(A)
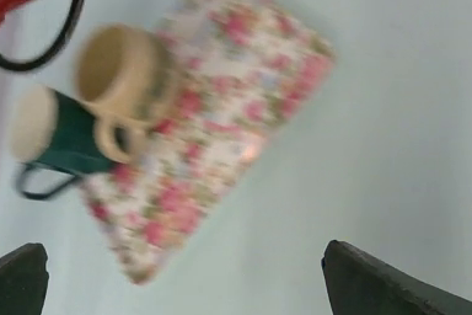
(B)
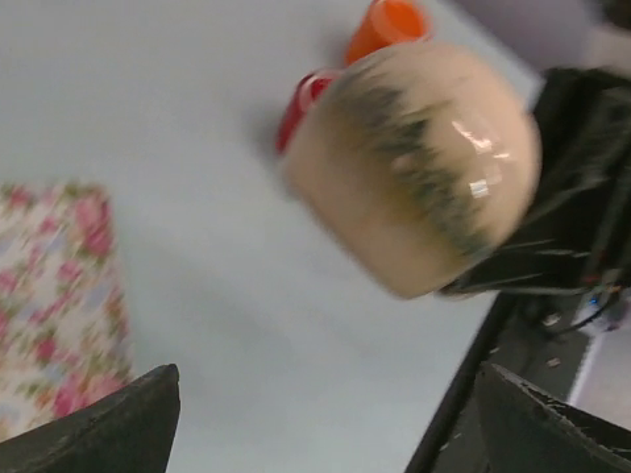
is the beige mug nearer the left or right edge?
right

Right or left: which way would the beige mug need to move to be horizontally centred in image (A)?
right

